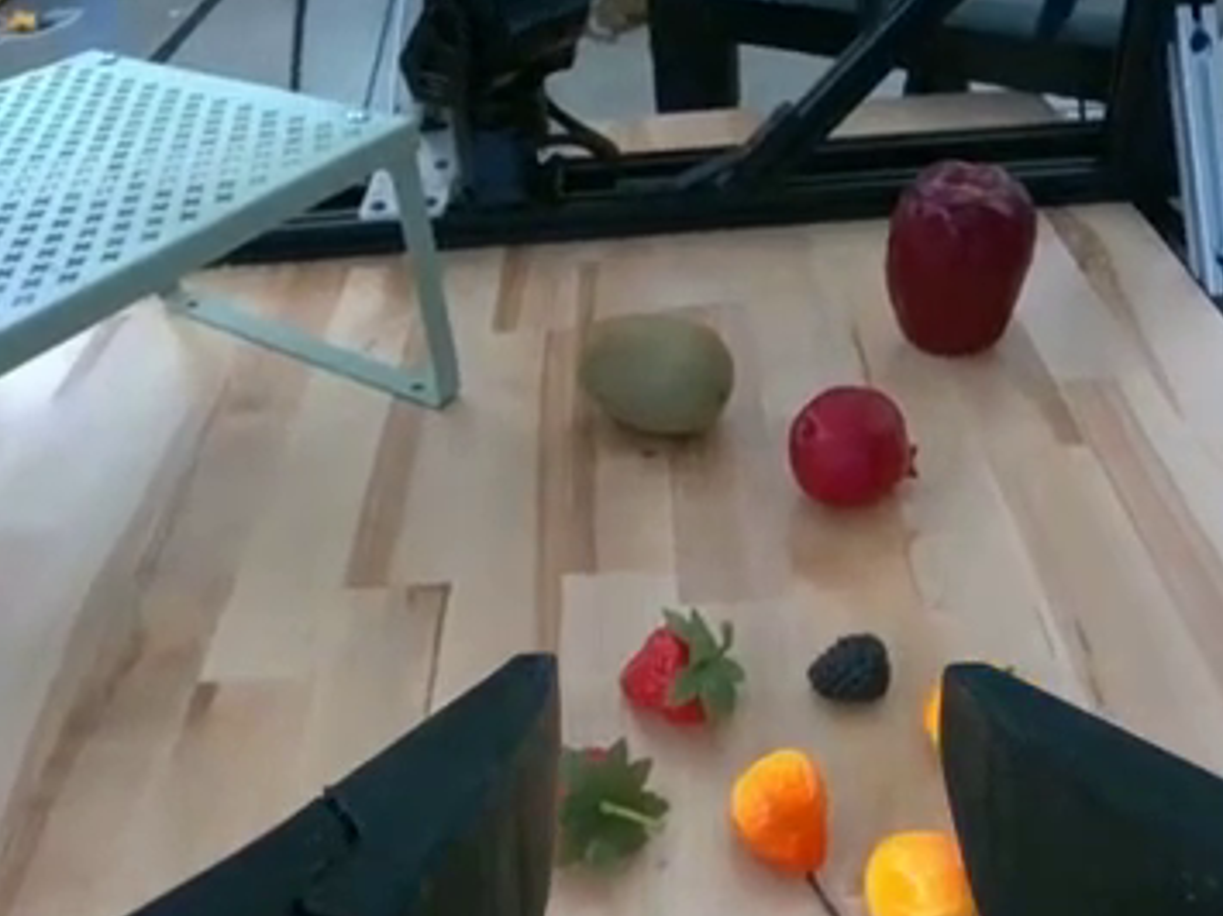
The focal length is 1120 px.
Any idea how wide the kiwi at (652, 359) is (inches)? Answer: Approx. 2.6 in
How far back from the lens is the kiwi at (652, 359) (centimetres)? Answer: Approx. 47.2 cm
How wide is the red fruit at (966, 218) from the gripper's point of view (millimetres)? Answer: Approx. 63 mm
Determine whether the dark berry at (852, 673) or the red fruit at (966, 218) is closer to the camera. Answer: The dark berry
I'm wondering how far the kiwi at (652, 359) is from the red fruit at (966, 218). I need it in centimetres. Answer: Approx. 15.1 cm
